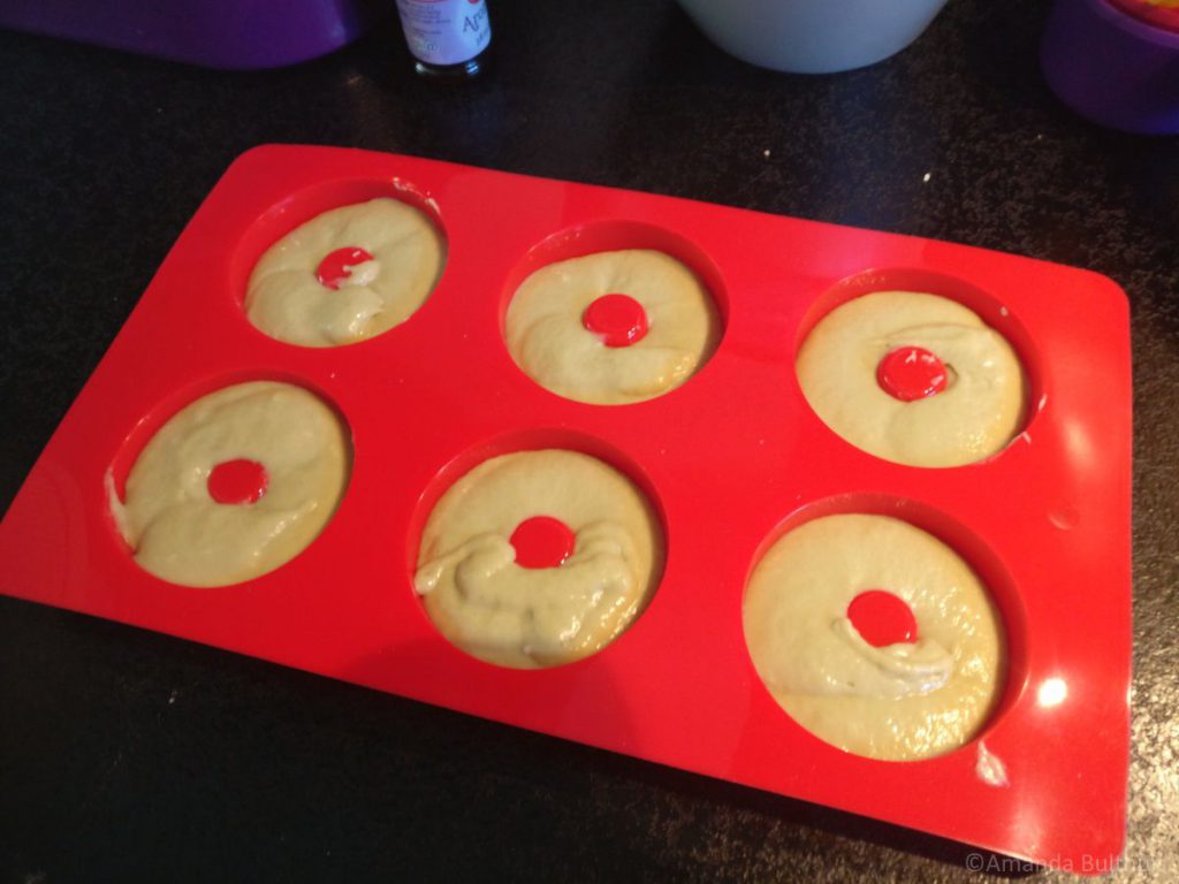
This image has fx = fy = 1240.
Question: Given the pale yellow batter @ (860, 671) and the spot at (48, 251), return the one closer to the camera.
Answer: the pale yellow batter @ (860, 671)

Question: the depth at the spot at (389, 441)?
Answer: 34.0 cm

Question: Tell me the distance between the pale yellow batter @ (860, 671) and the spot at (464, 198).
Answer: 18.7 cm

